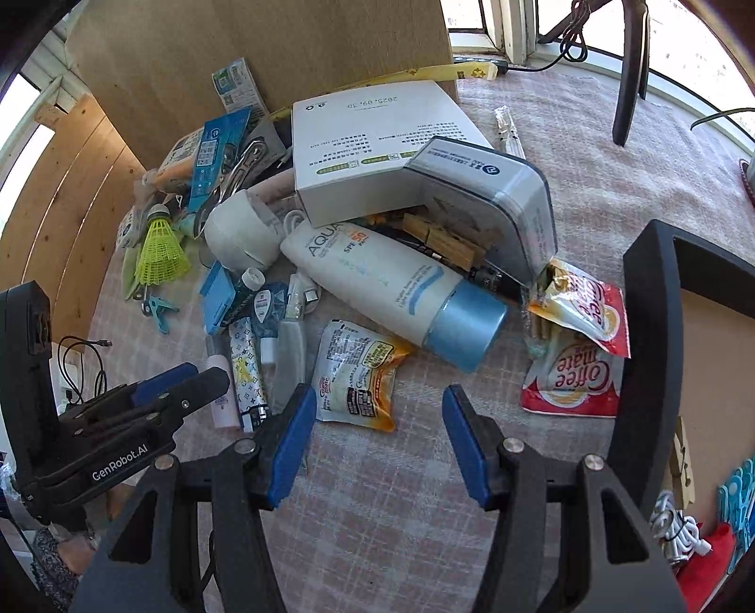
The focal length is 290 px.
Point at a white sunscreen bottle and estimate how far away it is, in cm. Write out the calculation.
Pixel: (378, 288)
Opposite edges: (371, 320), (412, 248)
Size in the image = √((412 − 371)² + (320 − 248)²) = 83 px
Real size ≈ 4.4 cm
Distance from the camera = focal length × real size ÷ size in the image = 290 × 4.4 ÷ 83 = 15.4 cm
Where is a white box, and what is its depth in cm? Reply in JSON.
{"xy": [378, 142], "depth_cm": 14.9}
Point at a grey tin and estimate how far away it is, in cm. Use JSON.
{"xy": [486, 194], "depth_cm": 9.2}
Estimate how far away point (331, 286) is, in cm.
15.9
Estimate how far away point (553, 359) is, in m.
0.128
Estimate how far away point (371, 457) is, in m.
0.150
